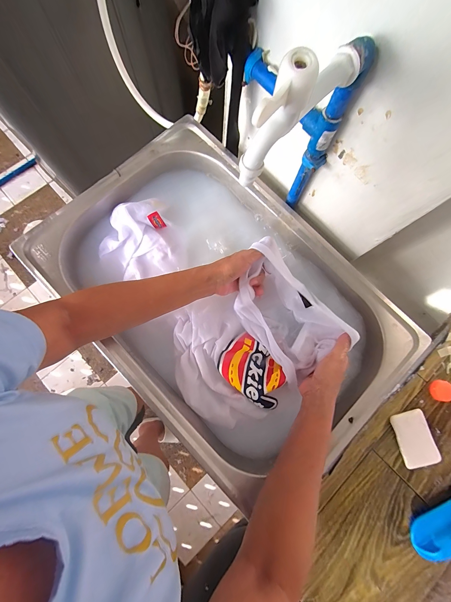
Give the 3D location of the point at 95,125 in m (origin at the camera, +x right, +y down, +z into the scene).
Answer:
(-0.357, -0.482, 0.702)

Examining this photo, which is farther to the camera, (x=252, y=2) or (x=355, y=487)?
(x=355, y=487)

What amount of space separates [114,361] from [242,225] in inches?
13.20

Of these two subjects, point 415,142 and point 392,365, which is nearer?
point 415,142

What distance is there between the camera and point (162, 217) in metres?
0.48

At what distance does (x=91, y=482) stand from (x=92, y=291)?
0.766 ft

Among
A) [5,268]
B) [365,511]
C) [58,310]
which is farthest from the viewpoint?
[5,268]

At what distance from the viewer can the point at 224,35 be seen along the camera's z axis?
31.2 cm

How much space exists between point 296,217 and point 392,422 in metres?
0.37

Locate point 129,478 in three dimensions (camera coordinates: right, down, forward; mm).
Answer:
(-91, 168, 242)

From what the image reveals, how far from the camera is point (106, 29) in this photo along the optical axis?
602 millimetres

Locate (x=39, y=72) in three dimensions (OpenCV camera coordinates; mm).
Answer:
(-473, -581, 652)

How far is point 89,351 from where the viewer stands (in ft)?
3.87

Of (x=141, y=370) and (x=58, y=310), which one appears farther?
(x=141, y=370)

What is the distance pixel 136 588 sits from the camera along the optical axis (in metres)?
0.18

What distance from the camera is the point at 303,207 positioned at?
485 millimetres

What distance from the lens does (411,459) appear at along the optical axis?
1.262ft

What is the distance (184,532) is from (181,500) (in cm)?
13.0

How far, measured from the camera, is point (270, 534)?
0.30 m

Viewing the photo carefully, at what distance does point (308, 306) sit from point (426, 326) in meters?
0.28

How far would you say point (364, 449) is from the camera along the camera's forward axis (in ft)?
1.28

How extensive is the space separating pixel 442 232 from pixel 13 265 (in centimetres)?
158.3

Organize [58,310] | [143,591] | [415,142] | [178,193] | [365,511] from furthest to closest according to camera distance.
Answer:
[178,193] > [365,511] > [58,310] > [415,142] > [143,591]
